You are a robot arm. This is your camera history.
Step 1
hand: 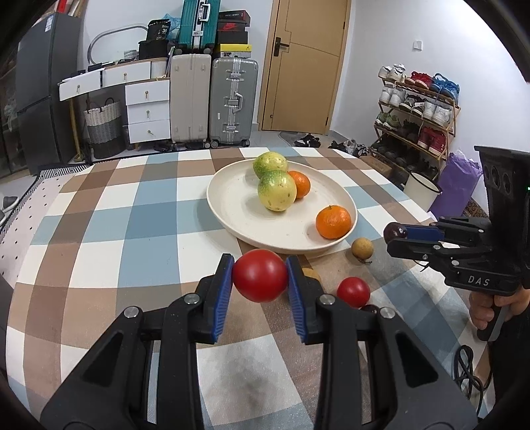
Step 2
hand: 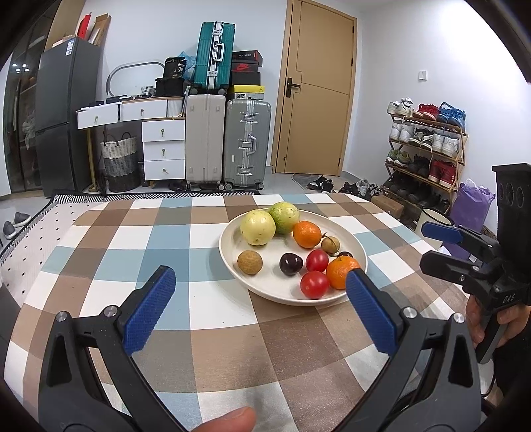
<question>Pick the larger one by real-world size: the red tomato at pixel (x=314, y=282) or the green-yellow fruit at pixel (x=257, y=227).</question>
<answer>the green-yellow fruit</answer>
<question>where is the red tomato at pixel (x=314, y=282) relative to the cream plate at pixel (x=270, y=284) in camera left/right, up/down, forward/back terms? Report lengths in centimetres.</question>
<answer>right 5.5 centimetres, up 1.0 centimetres, back 2.8 centimetres</answer>
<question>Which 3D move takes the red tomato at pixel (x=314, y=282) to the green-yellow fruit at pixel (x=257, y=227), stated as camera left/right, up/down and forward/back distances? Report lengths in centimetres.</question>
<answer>left 7.3 centimetres, up 6.4 centimetres, forward 8.3 centimetres</answer>
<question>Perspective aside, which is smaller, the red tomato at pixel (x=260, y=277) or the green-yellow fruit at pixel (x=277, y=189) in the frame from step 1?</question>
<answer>the red tomato</answer>
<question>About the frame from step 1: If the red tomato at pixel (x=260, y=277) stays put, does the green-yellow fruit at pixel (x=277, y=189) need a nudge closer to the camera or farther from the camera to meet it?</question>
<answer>closer</answer>
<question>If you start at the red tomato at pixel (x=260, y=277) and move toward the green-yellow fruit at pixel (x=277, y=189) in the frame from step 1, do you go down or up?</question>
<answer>up</answer>
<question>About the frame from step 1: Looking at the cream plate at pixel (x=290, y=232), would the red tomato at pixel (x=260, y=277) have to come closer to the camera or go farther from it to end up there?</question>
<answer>farther</answer>
